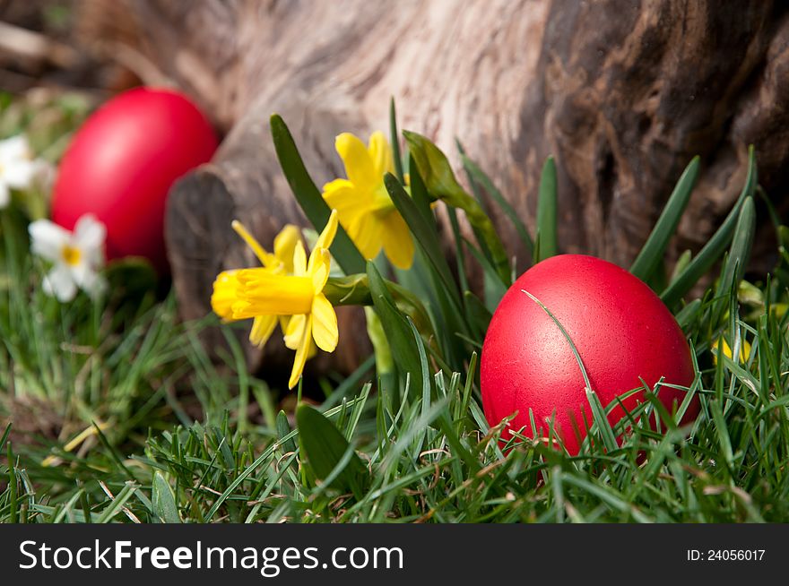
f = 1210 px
The red egg at pixel [597, 337] has a width of 4.2 cm.
The distance between the lens and the red egg at pixel [597, 337] is 24.9 cm.
The real width of the white flower at pixel [71, 255] is roughly 2.3 cm.
Depth-wise, of the green leaf at pixel [312, 196] and the white flower at pixel [71, 255], the nearer is the green leaf.
The camera is separated from the yellow daffodil at pixel [290, 299] by 26.1 cm.
